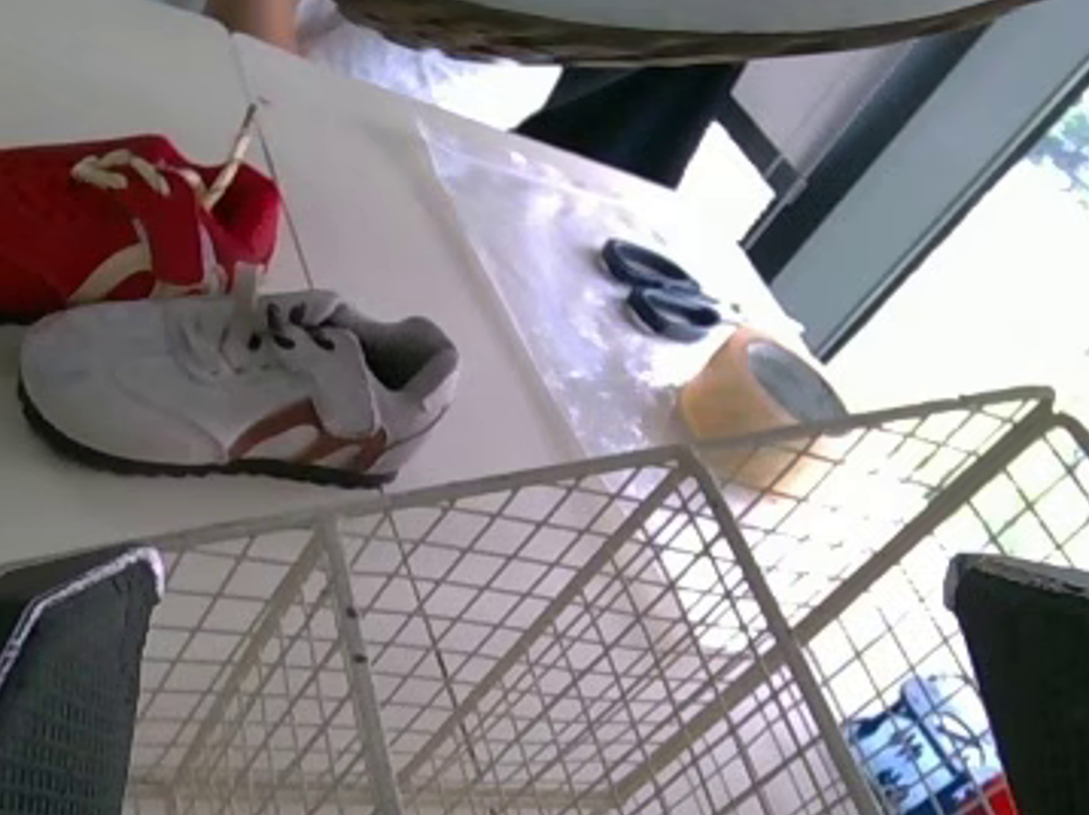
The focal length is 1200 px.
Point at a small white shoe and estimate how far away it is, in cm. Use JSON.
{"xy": [290, 384], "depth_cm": 43.2}
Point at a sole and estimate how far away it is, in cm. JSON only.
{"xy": [47, 430], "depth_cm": 42.5}
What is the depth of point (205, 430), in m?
0.420
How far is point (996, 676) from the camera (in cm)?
9.5
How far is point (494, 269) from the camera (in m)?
0.675
